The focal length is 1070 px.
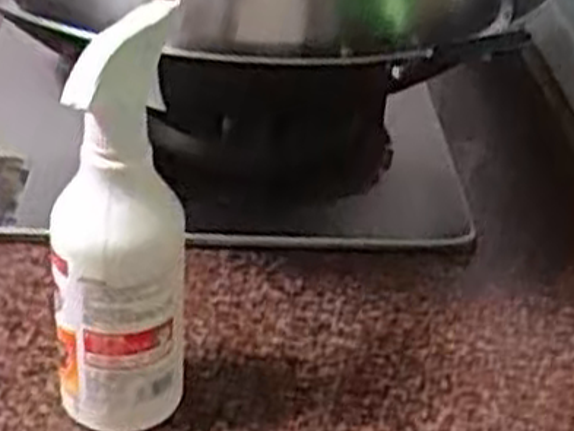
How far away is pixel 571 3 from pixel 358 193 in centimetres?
23.2

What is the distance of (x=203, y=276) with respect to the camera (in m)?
0.756

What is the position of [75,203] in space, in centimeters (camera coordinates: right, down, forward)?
(-11.1, -0.6, 57.3)

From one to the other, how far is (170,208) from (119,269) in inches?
1.78

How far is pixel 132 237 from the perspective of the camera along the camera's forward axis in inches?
22.00

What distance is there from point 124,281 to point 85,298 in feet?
0.078

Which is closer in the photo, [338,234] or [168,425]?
[168,425]

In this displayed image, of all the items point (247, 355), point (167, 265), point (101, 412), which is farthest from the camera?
point (247, 355)

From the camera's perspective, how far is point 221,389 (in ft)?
2.192

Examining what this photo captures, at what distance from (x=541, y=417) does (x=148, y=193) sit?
28.6 centimetres

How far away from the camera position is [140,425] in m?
0.625

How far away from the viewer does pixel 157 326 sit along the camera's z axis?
1.920 feet

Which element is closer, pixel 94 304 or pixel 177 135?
pixel 94 304

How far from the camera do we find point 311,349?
707 millimetres

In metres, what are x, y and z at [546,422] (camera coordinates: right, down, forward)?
(0.161, 0.129, 0.654)

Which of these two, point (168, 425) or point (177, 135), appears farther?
point (177, 135)

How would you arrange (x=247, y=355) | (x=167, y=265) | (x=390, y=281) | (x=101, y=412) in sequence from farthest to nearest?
1. (x=390, y=281)
2. (x=247, y=355)
3. (x=101, y=412)
4. (x=167, y=265)

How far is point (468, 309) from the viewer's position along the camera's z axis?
75.0cm

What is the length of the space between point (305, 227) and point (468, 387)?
0.194 m

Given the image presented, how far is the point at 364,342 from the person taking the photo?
712 millimetres

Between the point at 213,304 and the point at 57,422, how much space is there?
0.479 ft

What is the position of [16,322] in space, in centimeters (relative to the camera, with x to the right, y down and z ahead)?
(-17.4, 6.9, 70.5)

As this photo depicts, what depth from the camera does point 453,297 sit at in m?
0.766
